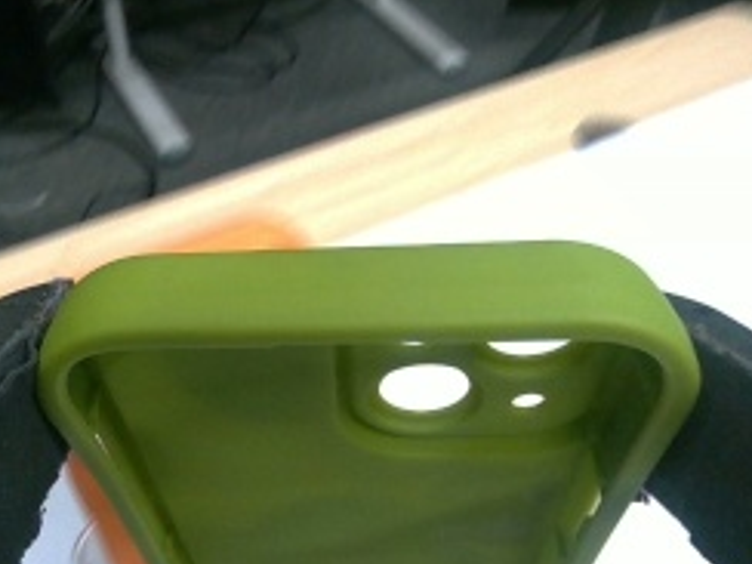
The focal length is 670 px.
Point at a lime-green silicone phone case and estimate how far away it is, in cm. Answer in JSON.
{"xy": [349, 519], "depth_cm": 10.5}
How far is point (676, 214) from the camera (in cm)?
38.1
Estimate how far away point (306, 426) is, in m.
0.089
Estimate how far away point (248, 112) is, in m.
1.582
